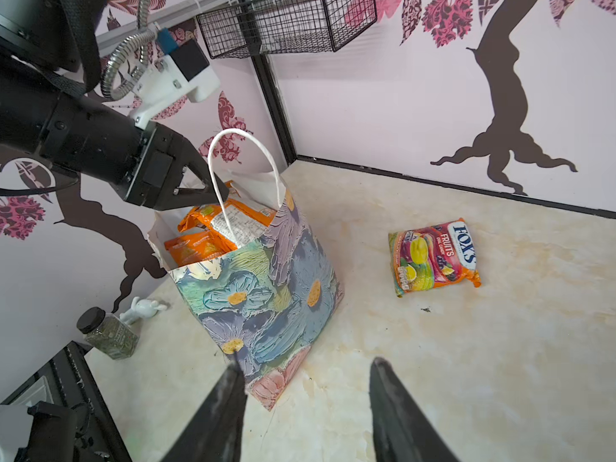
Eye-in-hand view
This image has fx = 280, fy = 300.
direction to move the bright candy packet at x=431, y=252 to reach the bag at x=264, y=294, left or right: left
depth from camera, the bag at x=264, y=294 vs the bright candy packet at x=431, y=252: closer
